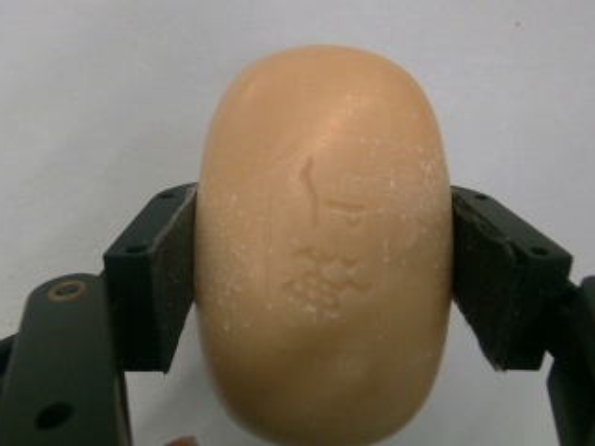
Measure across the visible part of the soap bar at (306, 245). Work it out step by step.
Actual size ≈ 5.7 cm
Opposite edges: (196, 245), (450, 245)
Size in pixels = 450 - 196 = 254 px
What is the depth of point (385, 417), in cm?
8.6
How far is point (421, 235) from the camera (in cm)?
8.5
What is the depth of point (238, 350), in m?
0.08
